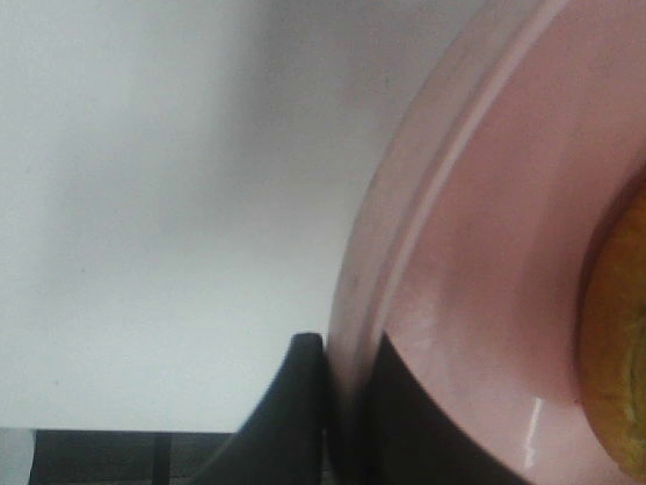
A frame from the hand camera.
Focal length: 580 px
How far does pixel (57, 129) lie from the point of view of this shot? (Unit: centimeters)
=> About 15.9 cm.
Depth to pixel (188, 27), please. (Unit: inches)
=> About 6.3 in.
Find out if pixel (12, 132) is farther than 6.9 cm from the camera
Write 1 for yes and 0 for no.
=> 1
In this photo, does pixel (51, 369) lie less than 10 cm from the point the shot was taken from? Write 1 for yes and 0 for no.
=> 0
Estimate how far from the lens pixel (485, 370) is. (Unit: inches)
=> About 5.8 in.
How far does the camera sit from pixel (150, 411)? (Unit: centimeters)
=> About 20.8 cm.
